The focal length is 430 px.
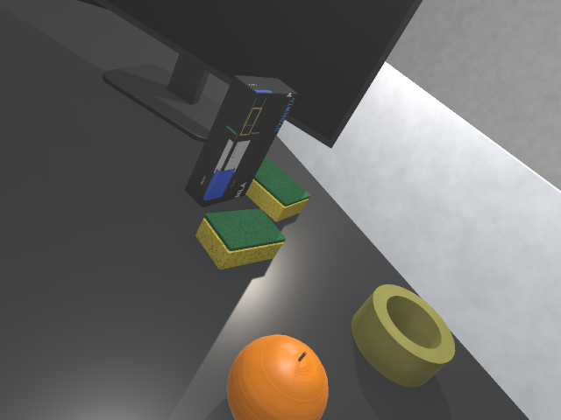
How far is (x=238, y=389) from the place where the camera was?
330 millimetres

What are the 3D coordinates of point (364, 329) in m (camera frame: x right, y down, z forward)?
(0.097, 0.139, 0.497)

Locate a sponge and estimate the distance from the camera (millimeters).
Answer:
[239, 237], 497 millimeters

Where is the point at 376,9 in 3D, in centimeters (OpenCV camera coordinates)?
(13.9, -29.2, 62.4)

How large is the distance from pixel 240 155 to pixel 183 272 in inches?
6.83

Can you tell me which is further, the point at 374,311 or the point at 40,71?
the point at 40,71

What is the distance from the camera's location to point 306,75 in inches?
27.25

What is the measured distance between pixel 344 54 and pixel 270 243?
33.2 cm

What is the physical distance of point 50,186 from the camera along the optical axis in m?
0.473

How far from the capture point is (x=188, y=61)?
0.757m

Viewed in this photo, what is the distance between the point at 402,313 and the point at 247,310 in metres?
0.214

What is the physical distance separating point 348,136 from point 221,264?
2.301 ft

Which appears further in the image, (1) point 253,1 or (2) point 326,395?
(1) point 253,1

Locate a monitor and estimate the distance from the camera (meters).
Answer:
(266, 45), 0.693 meters

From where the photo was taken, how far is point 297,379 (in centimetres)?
32.6

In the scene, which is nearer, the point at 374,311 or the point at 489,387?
the point at 374,311

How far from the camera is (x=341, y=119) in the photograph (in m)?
0.702

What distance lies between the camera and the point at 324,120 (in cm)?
71.1

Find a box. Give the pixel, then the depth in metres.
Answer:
(239, 138), 0.525 metres

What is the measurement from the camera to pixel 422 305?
0.543 metres
